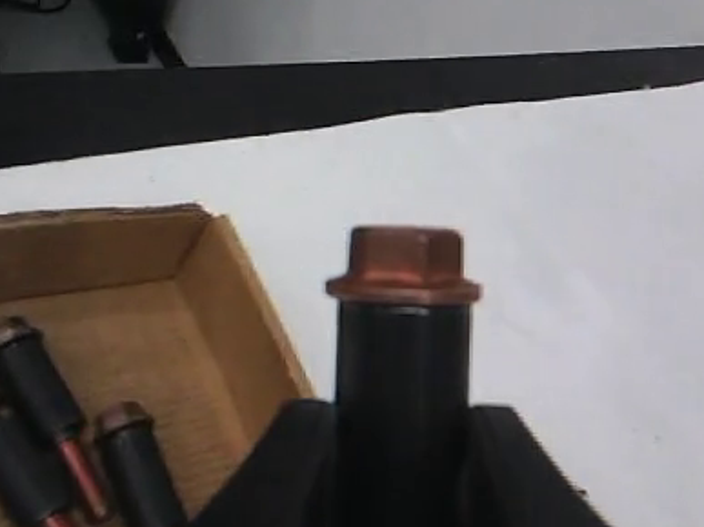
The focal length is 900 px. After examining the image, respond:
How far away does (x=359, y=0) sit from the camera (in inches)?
44.18

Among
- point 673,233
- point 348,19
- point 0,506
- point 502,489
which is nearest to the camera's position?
point 502,489

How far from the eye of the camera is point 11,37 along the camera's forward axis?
4.475ft

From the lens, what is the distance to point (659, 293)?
459 mm

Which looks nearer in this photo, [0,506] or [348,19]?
[0,506]

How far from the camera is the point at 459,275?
0.384 feet

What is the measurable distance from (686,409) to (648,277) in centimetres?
7.8

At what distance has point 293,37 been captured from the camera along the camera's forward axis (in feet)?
4.102

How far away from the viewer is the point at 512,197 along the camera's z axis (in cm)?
45.8

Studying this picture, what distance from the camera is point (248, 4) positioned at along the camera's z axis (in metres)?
1.324

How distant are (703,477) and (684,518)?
28 mm

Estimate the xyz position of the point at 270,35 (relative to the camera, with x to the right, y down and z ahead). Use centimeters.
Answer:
(-11.8, -33.1, 129.4)

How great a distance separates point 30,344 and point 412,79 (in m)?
0.270

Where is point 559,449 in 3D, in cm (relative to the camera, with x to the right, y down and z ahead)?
(8.5, 7.6, 36.8)

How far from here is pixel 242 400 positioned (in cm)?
31.6

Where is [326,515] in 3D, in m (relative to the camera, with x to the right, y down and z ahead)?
(-0.003, 0.031, 0.112)

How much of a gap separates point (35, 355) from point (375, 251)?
19.9 cm

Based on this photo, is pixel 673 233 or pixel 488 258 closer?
pixel 488 258

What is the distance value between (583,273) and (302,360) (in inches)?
6.73

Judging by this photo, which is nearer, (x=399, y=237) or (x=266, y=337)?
(x=399, y=237)

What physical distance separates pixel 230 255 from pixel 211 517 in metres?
0.238

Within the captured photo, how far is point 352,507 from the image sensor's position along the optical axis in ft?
0.369

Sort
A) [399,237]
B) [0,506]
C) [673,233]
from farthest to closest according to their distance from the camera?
1. [673,233]
2. [0,506]
3. [399,237]
